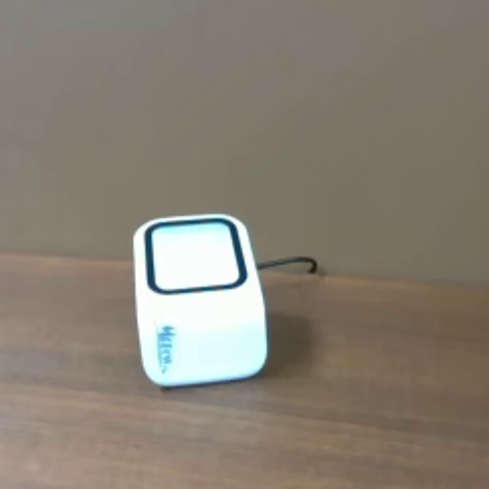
1. Determine whether the white scanner near [203, 324] is narrower than 200mm. Return a boolean.
true
